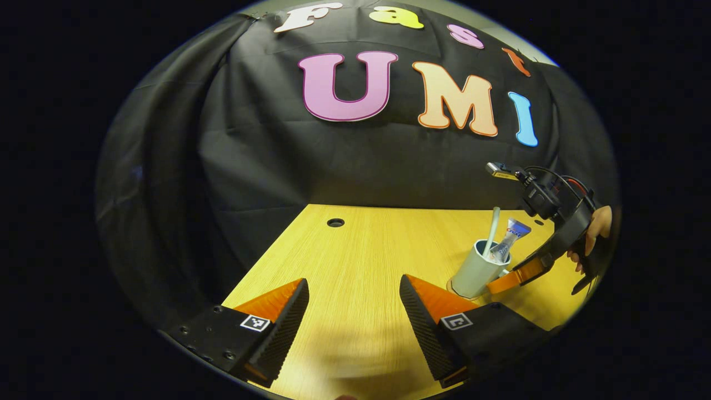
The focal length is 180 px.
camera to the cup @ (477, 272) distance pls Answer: 22.0 cm
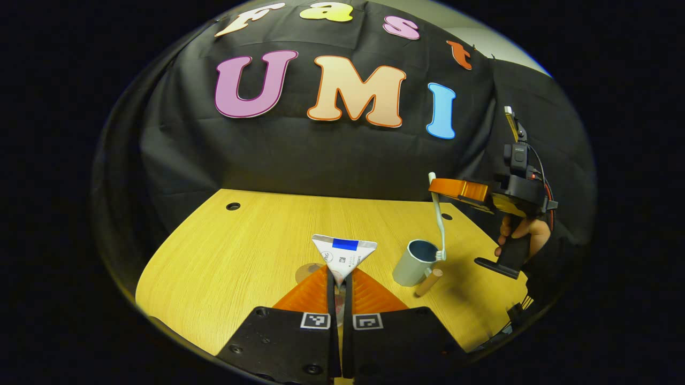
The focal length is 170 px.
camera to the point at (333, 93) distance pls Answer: 48.4 cm
